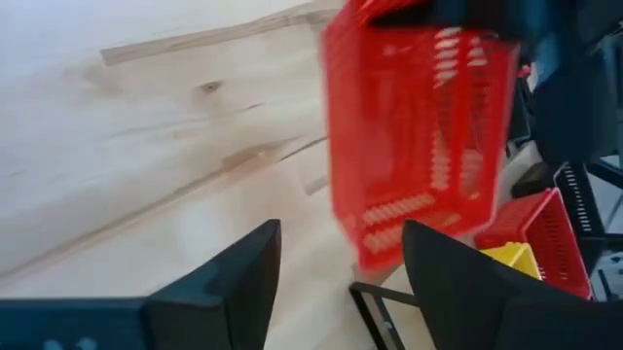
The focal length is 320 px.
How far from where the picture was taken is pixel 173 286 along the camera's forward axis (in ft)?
0.20

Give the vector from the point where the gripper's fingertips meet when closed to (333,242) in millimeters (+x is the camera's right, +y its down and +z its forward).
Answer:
(10, 48, 216)

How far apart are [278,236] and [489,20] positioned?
135 millimetres

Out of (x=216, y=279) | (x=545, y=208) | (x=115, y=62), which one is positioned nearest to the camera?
(x=216, y=279)

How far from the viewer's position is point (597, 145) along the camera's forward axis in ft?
0.39

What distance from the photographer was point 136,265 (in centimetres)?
23.1

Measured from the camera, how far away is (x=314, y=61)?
0.34 meters

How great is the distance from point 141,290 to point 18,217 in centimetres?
9.1

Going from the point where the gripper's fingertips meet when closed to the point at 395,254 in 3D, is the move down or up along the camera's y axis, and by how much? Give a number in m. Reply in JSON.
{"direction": "down", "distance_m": 0.022}

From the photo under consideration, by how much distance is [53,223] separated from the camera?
208 mm

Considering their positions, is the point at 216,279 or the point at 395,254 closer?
the point at 216,279

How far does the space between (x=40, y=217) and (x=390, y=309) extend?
0.29 meters

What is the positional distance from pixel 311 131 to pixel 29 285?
249 mm

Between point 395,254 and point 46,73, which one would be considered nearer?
point 395,254

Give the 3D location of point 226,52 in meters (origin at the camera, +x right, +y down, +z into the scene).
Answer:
(-0.080, -0.114, 0.285)

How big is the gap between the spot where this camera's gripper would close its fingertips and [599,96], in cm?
11.2

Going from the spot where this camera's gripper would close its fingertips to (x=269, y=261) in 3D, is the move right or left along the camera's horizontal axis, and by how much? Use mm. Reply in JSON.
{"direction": "left", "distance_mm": 23}

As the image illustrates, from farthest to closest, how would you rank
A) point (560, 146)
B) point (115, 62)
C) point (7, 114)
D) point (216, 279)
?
1. point (115, 62)
2. point (7, 114)
3. point (560, 146)
4. point (216, 279)

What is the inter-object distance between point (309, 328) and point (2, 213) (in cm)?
24.9

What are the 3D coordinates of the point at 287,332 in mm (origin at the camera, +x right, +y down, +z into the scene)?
(-24, 142, 288)

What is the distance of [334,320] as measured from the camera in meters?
0.32

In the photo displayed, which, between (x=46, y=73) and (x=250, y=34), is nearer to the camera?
(x=46, y=73)

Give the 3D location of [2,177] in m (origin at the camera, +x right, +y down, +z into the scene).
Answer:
(-0.197, 0.000, 0.198)

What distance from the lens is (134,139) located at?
0.24 meters

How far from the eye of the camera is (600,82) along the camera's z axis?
0.12 metres

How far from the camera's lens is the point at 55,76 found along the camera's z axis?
0.712 feet

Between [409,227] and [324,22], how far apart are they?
313 mm
